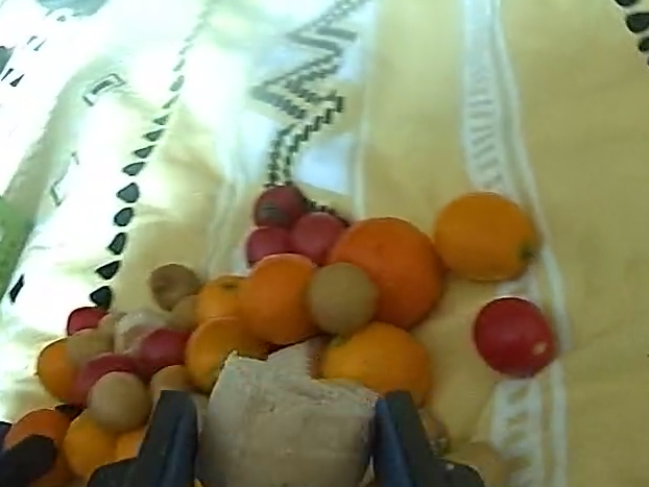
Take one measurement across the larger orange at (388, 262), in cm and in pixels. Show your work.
True size ≈ 4.4 cm
Edges: (353, 224), (432, 309)
Size in the image = √((432 − 353)² + (309 − 224)²) = 116 px
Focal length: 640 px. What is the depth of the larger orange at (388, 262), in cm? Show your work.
Depth = focal length × true size / size in the image = 640 × 4.4 / 116 = 24.3 cm
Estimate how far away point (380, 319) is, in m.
0.23
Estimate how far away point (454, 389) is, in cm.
21.2
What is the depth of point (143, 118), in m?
0.45
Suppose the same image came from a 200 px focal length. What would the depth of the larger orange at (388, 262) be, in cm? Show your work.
Depth = focal length × true size / size in the image = 200 × 4.4 / 116 = 7.6 cm
